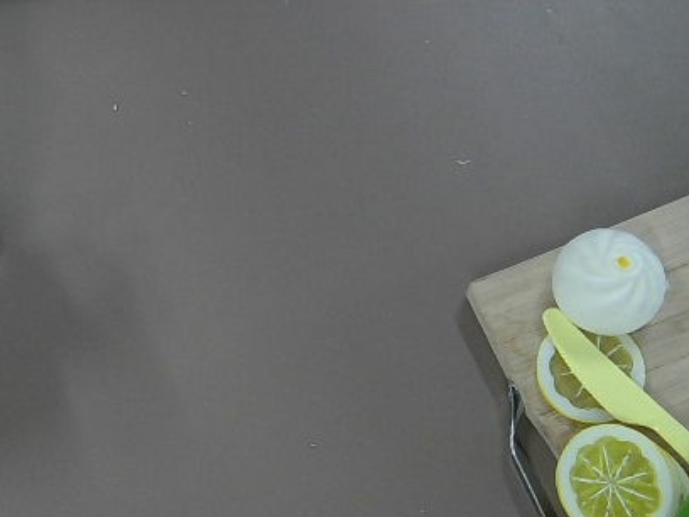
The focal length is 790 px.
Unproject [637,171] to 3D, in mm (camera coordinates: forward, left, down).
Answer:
(485, -178, -53)

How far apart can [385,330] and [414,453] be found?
7.2cm

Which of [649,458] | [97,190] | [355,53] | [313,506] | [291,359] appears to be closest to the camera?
[649,458]

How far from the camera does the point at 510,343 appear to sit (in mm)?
430

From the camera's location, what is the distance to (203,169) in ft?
1.629

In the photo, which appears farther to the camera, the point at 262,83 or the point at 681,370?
the point at 262,83

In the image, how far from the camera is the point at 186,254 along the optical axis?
1.555 feet

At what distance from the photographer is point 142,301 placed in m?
0.463

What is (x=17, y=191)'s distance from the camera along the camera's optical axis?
1.625 ft

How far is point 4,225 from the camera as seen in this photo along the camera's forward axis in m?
0.487

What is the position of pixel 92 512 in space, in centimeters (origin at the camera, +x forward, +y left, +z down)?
(41.6, 13.7, 13.8)

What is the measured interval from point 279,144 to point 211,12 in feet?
0.377

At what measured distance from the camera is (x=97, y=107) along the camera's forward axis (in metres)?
0.518

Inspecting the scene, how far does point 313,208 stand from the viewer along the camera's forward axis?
0.483 metres

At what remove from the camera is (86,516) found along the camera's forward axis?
41.5cm

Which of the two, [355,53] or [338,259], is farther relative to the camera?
[355,53]

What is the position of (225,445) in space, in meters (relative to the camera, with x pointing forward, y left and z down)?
(0.428, 0.066, 0.103)

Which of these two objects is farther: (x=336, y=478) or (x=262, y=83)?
(x=262, y=83)

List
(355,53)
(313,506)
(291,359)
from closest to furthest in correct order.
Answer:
(313,506) < (291,359) < (355,53)

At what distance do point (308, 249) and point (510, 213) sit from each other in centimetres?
12.4

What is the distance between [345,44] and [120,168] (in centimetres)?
16.8

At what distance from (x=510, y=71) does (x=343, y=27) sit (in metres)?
0.114

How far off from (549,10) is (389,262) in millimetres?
210
